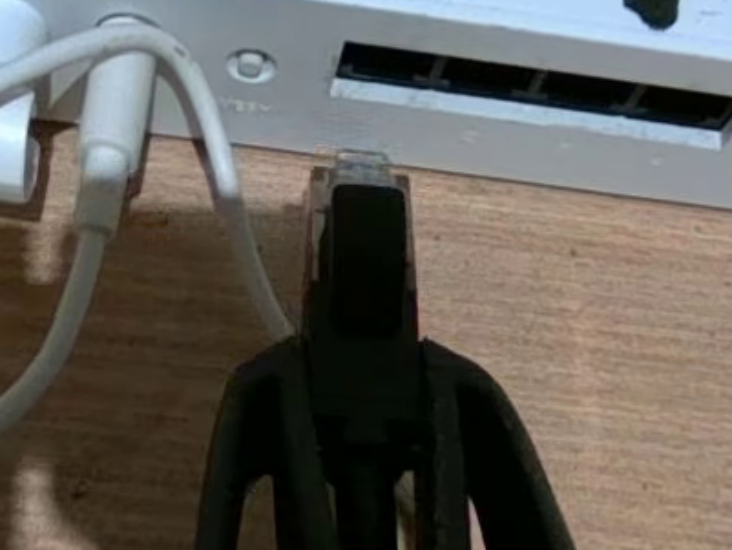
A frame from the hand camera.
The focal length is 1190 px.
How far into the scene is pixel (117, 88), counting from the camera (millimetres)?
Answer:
146 millimetres
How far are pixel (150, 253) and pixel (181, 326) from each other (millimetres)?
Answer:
12 millimetres
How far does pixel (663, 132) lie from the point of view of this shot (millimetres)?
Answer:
171 millimetres
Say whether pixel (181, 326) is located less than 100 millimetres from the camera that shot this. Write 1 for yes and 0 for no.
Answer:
0
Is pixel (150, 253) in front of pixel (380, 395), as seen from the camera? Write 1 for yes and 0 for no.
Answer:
0
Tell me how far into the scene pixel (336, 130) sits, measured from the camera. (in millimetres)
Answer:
172 millimetres
